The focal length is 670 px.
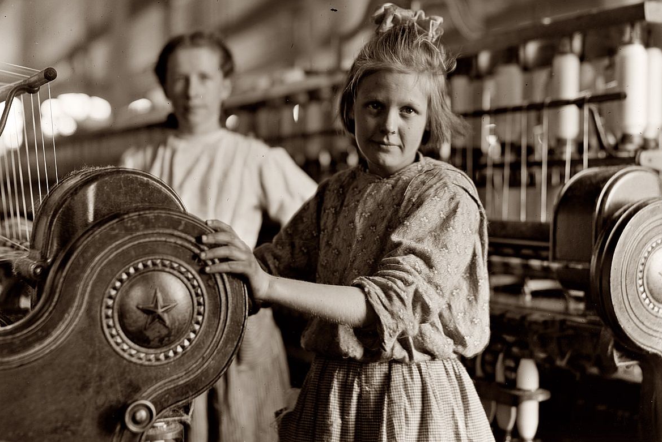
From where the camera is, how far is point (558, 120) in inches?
89.7

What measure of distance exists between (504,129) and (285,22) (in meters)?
0.90

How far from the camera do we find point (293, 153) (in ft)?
10.8

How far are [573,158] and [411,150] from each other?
3.98 feet

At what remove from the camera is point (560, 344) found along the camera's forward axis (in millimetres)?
1912

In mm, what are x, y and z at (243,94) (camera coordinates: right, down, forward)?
(-412, -599, 3188)

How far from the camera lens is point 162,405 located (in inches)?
38.7

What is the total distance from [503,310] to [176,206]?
4.02ft

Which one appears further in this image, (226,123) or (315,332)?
(226,123)

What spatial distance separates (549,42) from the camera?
2.38 meters

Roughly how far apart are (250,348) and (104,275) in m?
1.08

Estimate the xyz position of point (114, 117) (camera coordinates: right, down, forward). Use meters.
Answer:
(-0.46, -0.22, 1.44)

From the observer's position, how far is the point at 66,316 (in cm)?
92

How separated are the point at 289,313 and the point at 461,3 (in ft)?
7.74

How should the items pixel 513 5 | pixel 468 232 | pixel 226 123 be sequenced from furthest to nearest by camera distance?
pixel 513 5, pixel 226 123, pixel 468 232

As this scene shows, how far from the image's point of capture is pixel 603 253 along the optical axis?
58.6 inches

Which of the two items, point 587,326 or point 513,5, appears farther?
point 513,5

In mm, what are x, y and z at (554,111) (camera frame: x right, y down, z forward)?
(761, -375, 2295)

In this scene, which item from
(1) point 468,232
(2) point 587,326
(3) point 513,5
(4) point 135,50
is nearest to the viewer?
(1) point 468,232

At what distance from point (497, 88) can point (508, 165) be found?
1.07 feet

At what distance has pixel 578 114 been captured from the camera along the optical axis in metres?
2.38

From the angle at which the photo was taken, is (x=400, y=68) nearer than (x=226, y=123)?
Yes

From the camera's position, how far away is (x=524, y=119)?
2.50m
